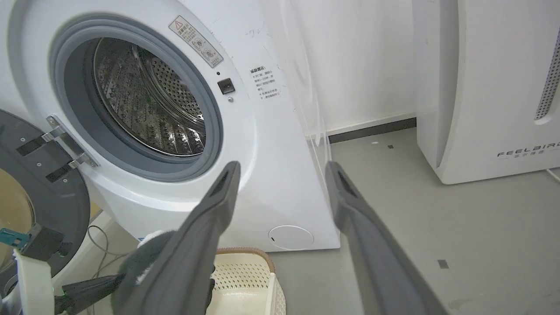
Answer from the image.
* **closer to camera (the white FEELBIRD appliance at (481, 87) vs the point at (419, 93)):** the white FEELBIRD appliance at (481, 87)
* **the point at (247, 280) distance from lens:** 53.6 centimeters
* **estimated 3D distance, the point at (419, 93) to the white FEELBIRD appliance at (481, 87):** 18.8 centimeters
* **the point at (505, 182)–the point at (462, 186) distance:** 9.9 centimeters
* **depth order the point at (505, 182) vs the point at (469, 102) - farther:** the point at (505, 182)
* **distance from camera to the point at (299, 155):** 37.8 centimeters
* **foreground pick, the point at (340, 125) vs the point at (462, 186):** the point at (462, 186)
